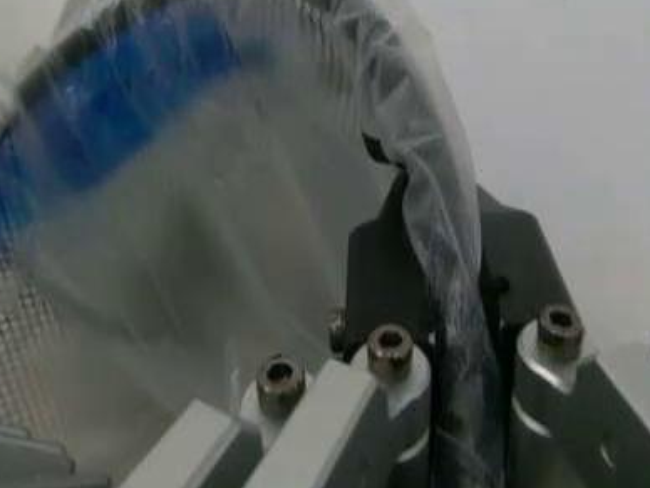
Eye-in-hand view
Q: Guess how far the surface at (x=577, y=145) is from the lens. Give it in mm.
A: 322 millimeters
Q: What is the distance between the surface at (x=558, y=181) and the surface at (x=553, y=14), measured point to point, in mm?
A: 79 millimeters
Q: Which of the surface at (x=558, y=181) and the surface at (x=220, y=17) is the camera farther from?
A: the surface at (x=558, y=181)
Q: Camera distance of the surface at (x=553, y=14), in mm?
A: 307 millimeters
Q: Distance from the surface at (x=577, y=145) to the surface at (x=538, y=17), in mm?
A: 64 millimeters
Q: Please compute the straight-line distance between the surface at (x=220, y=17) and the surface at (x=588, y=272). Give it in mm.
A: 282 millimeters
